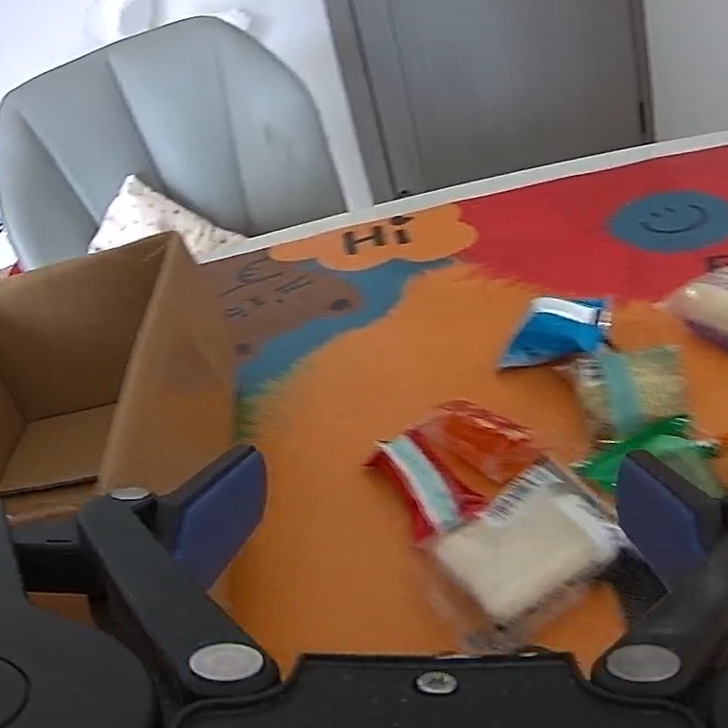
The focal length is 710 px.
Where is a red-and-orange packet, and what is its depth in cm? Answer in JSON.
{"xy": [461, 447], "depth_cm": 30.7}
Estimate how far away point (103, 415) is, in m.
0.391
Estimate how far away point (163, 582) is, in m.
0.069
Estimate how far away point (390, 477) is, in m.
0.317
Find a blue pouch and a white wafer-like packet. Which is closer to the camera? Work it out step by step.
Blue pouch: pixel (550, 332), depth ~ 35.3 cm
White wafer-like packet: pixel (526, 555), depth ~ 24.1 cm
Comparison: 24.1 < 35.3
Closer: white wafer-like packet
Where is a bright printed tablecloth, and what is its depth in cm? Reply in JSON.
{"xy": [322, 574], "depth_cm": 27.9}
